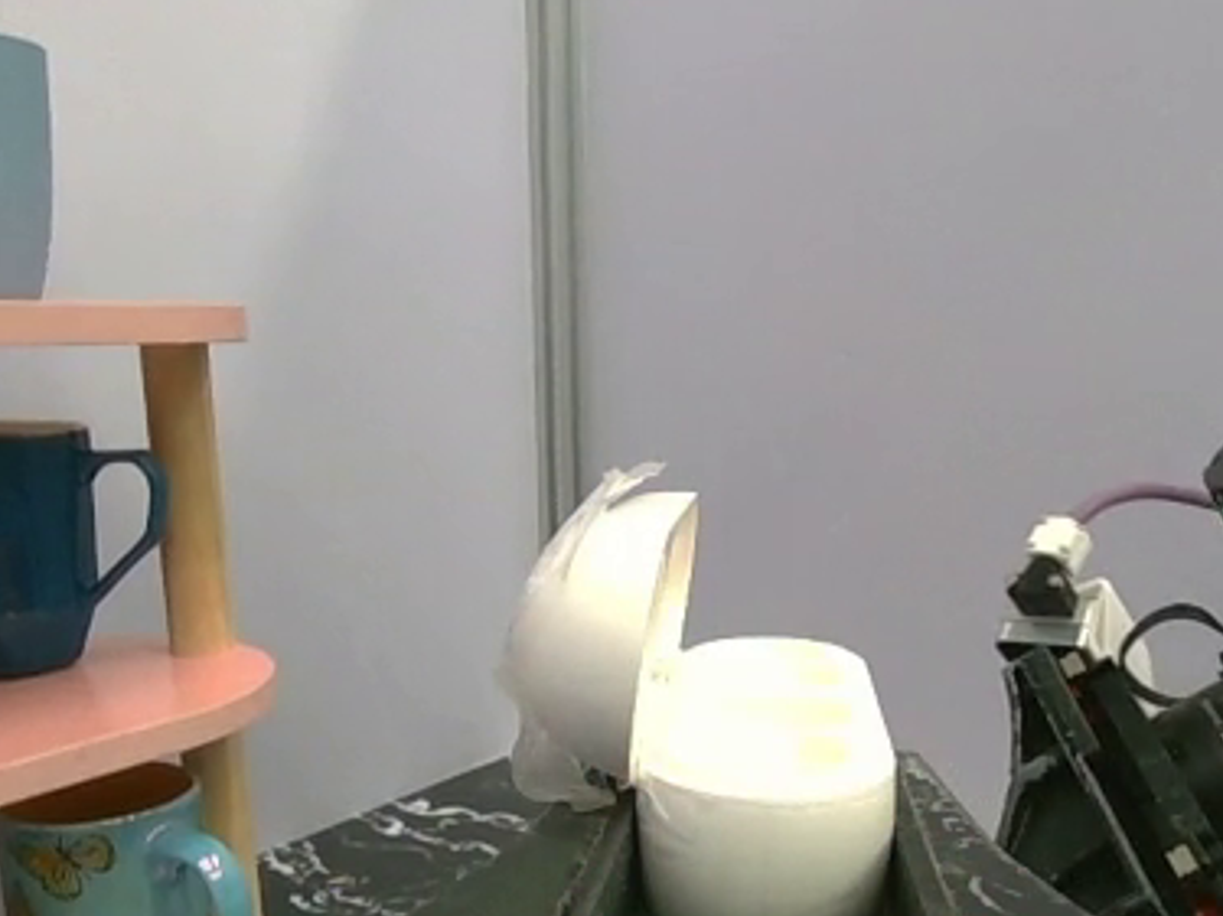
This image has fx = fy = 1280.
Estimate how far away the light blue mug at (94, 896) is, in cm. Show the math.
Physical span: about 10.6 cm
Opposite edges: (8, 909), (247, 875)
Span in pixels = sqrt((247 - 8)^2 + (909 - 875)^2) = 241 px
Depth = focal length * physical span / span in pixels = 1280 * 10.6 / 241 = 56.3 cm
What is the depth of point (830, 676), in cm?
12.6
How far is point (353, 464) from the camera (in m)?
0.889
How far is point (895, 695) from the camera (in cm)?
94.0
